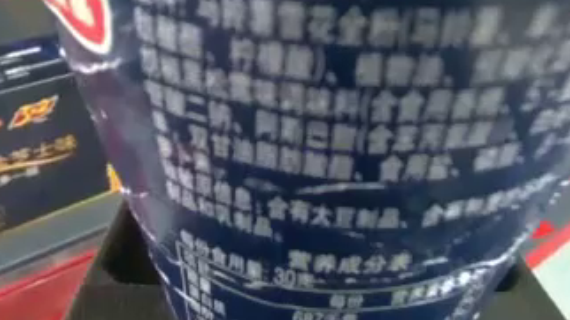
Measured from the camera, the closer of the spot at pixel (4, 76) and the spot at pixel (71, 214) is the spot at pixel (4, 76).
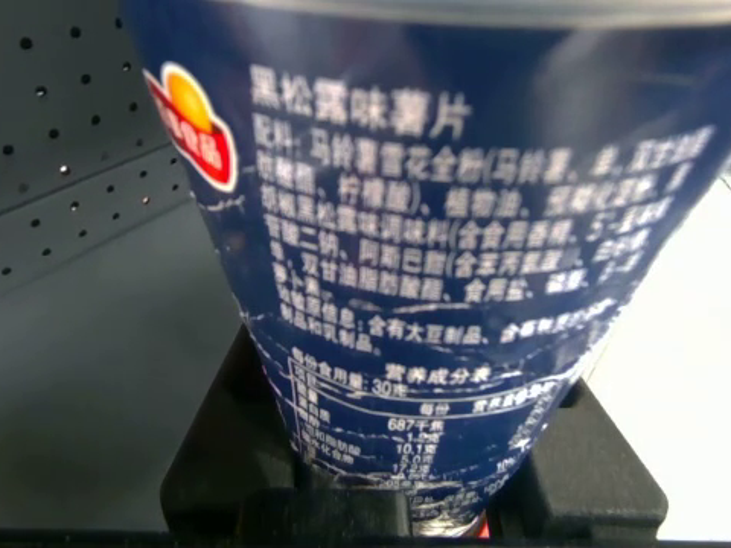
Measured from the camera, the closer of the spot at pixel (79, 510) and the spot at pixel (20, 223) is the spot at pixel (79, 510).
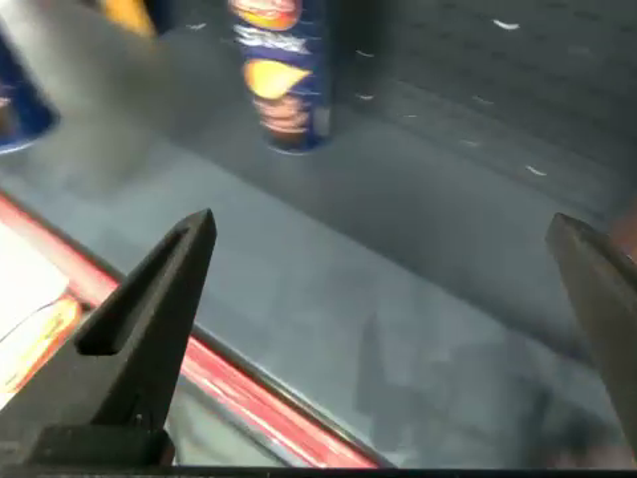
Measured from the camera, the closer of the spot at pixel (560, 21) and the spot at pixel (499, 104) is the spot at pixel (560, 21).
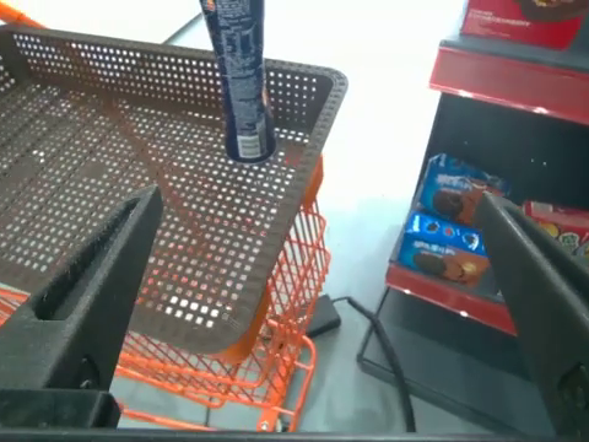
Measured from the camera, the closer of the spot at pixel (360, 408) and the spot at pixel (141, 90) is the spot at pixel (141, 90).
